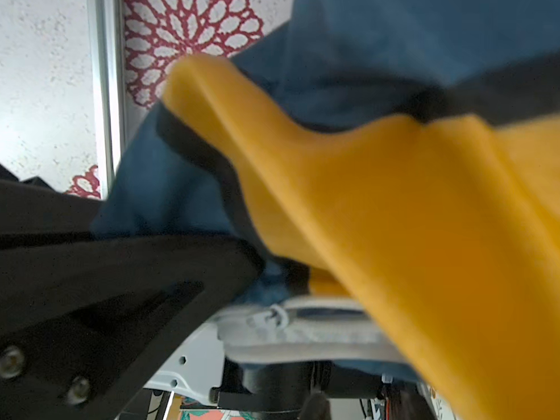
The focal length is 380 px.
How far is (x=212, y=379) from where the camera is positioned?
33.0 centimetres

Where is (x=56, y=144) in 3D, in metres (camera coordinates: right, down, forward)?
(-0.306, -0.088, 0.628)

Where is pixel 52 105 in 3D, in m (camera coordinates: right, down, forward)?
(-0.299, -0.134, 0.603)

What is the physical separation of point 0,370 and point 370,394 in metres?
0.323

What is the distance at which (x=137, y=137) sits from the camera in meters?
0.100

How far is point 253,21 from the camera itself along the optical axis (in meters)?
0.533

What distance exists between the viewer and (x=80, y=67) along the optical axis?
1.898 ft

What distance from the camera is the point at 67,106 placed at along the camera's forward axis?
23.71 inches

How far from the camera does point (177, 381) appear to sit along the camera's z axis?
33.9 centimetres

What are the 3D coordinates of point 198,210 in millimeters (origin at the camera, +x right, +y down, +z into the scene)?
(-19, 0, 102)

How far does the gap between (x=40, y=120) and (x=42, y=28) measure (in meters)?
0.117

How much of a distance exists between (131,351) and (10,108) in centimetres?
60.0

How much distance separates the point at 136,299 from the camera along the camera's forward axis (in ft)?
0.390

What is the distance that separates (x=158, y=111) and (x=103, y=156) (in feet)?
1.809

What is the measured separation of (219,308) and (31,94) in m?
0.597

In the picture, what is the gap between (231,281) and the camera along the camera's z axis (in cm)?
10.8

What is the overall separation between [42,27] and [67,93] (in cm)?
7.7

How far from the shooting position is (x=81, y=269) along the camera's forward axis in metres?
0.099
